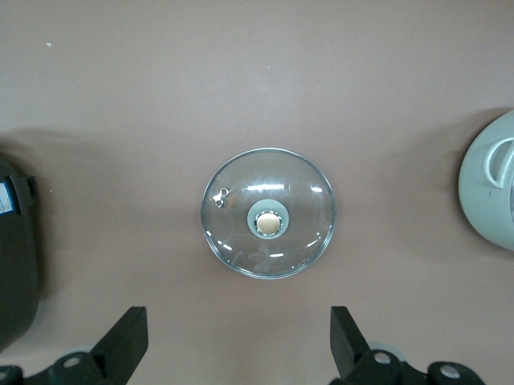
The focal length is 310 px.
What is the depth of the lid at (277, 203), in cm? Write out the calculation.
Real size ~ 23.8 cm
Opposite edges: (221, 260), (315, 166)
Size in pixels = sqrt((315 - 221)**2 + (260 - 166)**2) = 133 px
Distance = focal length * real size / size in pixels = 310 * 23.8 / 133 = 55.5 cm
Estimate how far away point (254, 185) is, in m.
0.549
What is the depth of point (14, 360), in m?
0.605
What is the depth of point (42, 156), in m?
0.540
